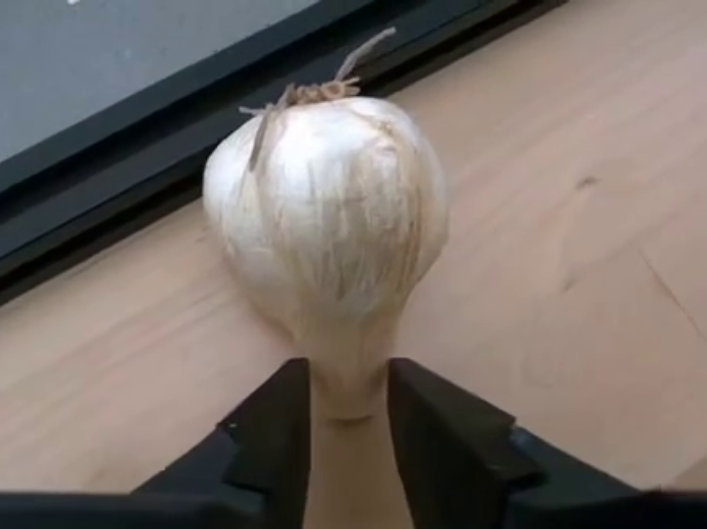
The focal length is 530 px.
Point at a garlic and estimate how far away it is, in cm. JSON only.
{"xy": [329, 229], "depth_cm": 8.1}
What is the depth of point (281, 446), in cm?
7.0
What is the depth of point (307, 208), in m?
0.080
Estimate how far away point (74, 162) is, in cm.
11.0
